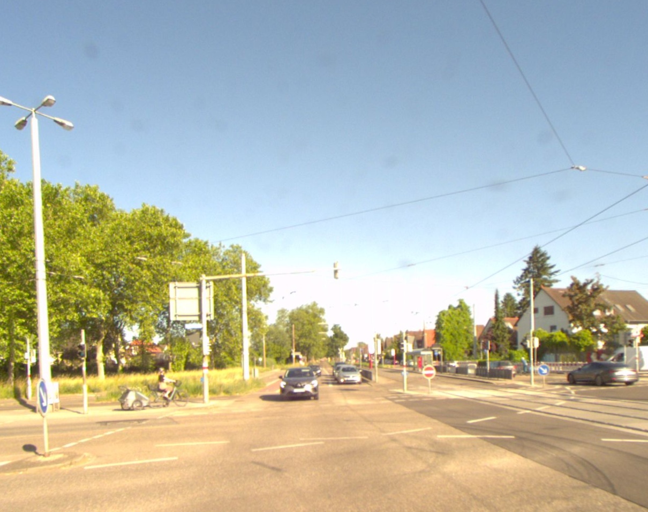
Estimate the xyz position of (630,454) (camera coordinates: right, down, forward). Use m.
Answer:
(5.29, 3.43, 8.18)

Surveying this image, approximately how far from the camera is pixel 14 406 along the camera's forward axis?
78.7 ft

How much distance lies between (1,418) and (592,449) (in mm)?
20231

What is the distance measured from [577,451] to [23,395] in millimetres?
30860

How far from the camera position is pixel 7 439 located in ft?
38.6

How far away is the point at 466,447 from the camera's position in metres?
9.14

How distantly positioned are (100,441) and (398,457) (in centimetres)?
725

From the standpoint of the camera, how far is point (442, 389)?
2830 cm

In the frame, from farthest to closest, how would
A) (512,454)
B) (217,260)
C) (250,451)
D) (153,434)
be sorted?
1. (217,260)
2. (153,434)
3. (250,451)
4. (512,454)

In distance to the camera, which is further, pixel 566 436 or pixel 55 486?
pixel 566 436

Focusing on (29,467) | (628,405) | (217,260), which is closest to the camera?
(29,467)

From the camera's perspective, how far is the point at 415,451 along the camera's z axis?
344 inches

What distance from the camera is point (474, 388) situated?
27891mm

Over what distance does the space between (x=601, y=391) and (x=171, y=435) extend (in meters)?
21.6

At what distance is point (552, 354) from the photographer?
168 feet

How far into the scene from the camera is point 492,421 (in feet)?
42.5

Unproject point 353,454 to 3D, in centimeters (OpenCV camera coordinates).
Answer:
(54, 365, 853)

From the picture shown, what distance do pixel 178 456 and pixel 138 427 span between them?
20.6 ft

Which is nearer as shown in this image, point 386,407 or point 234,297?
point 386,407

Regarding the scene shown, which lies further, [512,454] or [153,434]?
[153,434]

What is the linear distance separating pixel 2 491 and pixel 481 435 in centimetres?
933

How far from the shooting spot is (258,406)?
65.2 feet

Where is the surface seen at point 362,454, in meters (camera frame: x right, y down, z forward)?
(0.70, 3.65, 8.52)
